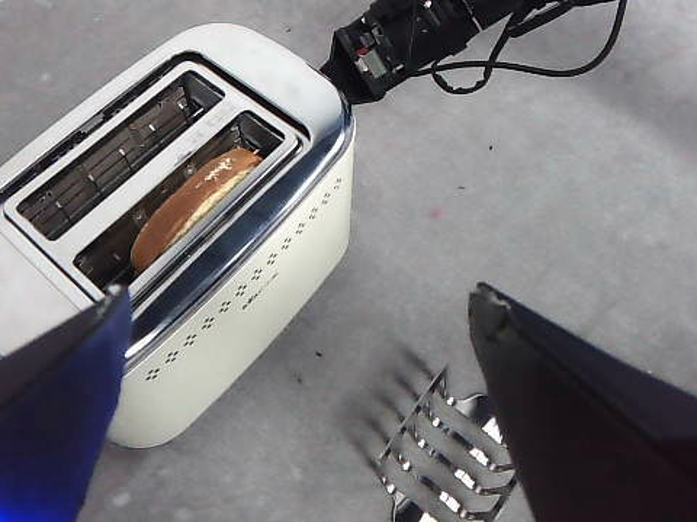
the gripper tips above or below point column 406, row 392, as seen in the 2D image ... Above.
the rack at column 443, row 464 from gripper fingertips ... 393 mm.
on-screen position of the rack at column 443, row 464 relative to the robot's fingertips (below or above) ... Below.
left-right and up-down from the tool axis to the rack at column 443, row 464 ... Right by 100 mm / down by 285 mm.
